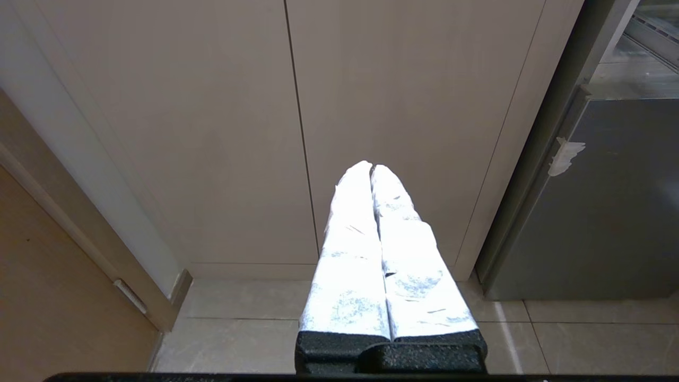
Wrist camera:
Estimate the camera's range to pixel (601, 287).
107.4 centimetres
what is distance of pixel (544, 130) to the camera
76.0 centimetres
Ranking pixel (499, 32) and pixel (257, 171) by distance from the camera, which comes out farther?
pixel (257, 171)
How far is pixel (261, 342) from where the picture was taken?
111.4 centimetres
